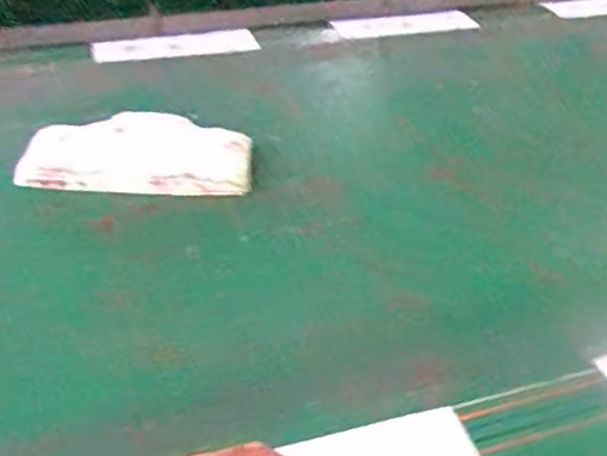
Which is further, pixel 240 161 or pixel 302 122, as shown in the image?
pixel 302 122

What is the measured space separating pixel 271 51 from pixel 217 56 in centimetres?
12.2

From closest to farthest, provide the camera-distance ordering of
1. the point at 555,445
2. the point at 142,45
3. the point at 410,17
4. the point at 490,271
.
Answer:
1. the point at 555,445
2. the point at 490,271
3. the point at 142,45
4. the point at 410,17

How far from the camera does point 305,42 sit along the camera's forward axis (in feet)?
5.636

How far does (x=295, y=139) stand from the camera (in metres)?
1.463

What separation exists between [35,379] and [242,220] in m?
0.356

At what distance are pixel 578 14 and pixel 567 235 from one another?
2.827 feet

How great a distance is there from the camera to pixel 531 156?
1.468 m

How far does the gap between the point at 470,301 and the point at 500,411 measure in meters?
0.478

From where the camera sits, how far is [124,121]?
131.8 centimetres

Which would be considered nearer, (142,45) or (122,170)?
(122,170)

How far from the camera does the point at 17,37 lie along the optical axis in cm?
165.0

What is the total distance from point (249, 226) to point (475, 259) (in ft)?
1.542

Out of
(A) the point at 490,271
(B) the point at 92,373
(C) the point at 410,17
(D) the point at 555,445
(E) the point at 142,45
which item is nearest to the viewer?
(D) the point at 555,445

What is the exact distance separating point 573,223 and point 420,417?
2.473 ft

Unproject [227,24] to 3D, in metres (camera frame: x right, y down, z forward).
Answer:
(-0.170, -0.453, 1.722)

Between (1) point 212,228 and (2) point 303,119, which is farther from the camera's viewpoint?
(2) point 303,119

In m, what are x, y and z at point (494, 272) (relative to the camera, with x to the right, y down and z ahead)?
(0.338, 0.079, 1.352)

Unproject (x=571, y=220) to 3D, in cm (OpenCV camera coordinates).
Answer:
(51.2, -1.5, 145.5)

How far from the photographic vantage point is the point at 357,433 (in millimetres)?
819

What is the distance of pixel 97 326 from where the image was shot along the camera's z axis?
1112 millimetres

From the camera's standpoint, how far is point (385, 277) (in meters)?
1.283

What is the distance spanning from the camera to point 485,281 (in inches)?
52.87
